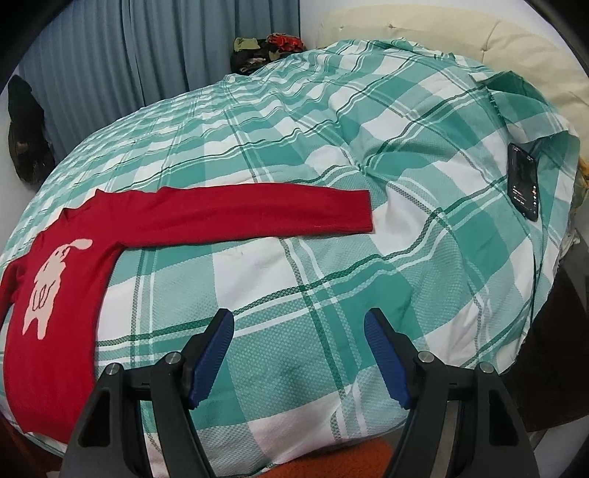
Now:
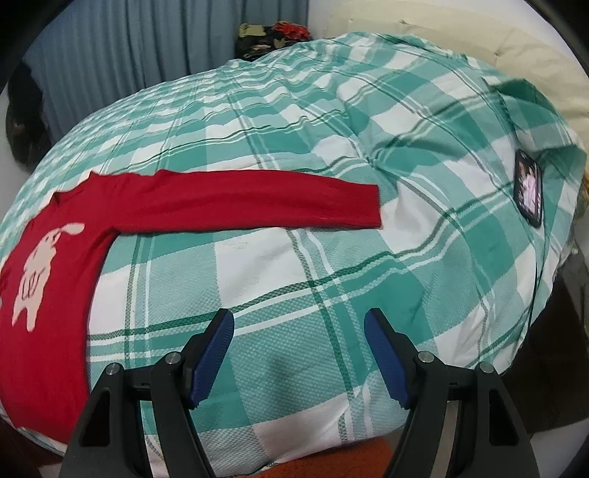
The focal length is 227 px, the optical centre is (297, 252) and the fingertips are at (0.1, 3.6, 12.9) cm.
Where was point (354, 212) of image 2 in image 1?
[345, 219]
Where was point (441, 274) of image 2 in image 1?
[430, 273]
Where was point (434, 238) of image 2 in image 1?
[423, 238]
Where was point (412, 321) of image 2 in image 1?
[402, 320]
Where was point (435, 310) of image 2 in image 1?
[425, 309]
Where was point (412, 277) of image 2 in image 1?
[400, 277]
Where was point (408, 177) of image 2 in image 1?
[397, 180]
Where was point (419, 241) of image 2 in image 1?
[409, 243]
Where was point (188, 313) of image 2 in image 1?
[188, 319]
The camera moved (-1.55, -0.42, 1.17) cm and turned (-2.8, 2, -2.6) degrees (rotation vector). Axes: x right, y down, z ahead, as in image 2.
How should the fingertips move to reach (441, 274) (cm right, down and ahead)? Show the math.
In image 1: (430, 273)
Lens distortion: too large to triangulate
Depth by eye ≈ 17.7 cm
Right of the camera ≈ 13.2 cm
Down from the camera ≈ 2.0 cm
From the fingertips = (right, down, depth) - fingertips = (13.2, 2.0, 17.7) - (0.1, 3.6, 12.9) = (13.1, -1.6, 4.8) cm
Is that point where the fingertips would close? no
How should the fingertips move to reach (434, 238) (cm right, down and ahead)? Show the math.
In image 1: (423, 238)
Lens distortion: too large to triangulate
Depth by eye ≈ 20.1 cm
Right of the camera ≈ 13.9 cm
Down from the camera ≈ -1.5 cm
From the fingertips = (right, down, depth) - fingertips = (13.9, -1.5, 20.1) - (0.1, 3.6, 12.9) = (13.8, -5.1, 7.2) cm
Is that point where the fingertips would close? no
